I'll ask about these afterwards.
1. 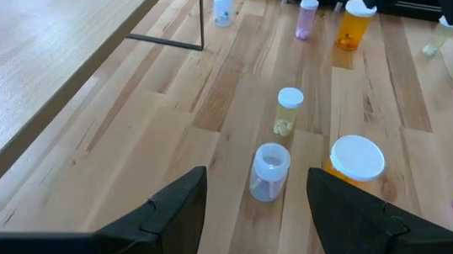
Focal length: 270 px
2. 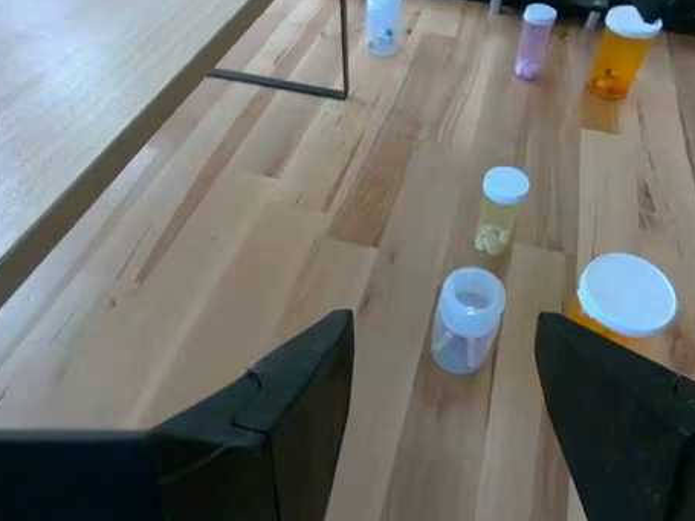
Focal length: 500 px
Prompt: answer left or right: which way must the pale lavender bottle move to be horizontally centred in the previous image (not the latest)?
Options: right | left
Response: left

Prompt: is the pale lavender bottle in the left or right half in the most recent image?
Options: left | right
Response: right

